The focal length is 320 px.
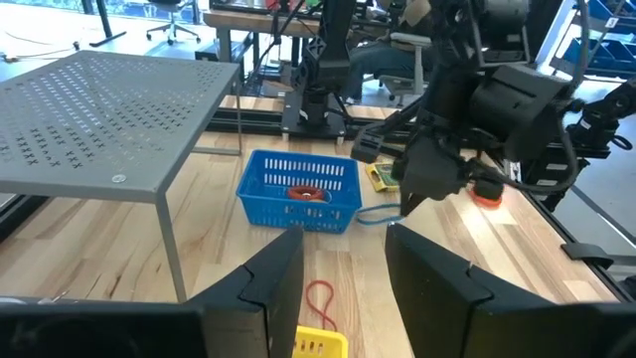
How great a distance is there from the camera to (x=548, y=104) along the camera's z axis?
26.2 centimetres

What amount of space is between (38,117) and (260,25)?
5.558 feet

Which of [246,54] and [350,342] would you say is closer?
[350,342]

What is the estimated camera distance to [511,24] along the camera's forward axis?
29.0 centimetres

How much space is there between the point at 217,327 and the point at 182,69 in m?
0.480

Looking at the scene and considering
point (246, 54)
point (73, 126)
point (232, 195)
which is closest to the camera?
point (73, 126)

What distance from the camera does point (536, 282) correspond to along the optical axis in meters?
0.392

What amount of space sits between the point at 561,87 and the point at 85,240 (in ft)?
1.672

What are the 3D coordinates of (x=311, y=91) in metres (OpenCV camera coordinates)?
(-0.016, -0.167, 0.597)

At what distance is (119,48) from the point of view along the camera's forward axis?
10.927ft

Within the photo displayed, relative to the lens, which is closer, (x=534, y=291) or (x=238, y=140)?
(x=534, y=291)

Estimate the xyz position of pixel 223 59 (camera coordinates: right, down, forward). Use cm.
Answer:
(-58.1, -73.5, 191.8)

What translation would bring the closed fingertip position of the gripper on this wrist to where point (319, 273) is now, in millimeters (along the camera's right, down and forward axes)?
(-11, 87, 263)

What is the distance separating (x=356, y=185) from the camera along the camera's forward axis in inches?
16.98

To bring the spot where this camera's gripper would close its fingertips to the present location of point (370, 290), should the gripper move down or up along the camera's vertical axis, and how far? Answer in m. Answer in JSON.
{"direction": "down", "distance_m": 0.103}

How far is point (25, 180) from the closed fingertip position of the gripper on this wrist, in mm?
244

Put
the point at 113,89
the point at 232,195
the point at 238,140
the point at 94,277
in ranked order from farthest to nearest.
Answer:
the point at 238,140
the point at 232,195
the point at 113,89
the point at 94,277

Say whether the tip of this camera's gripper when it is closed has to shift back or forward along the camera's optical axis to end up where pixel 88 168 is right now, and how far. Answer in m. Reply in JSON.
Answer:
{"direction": "forward", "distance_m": 0.130}

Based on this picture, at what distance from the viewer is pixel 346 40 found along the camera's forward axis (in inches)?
21.07

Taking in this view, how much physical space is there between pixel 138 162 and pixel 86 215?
231 millimetres

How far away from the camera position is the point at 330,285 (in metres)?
0.361

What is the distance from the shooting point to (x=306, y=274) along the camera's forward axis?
0.369 metres

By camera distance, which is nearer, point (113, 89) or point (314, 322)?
point (314, 322)

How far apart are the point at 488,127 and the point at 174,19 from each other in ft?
14.237

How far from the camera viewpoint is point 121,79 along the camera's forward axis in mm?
395

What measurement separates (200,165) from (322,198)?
0.702 ft

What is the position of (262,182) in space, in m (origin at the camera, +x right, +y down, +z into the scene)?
(-0.087, 0.001, 0.491)
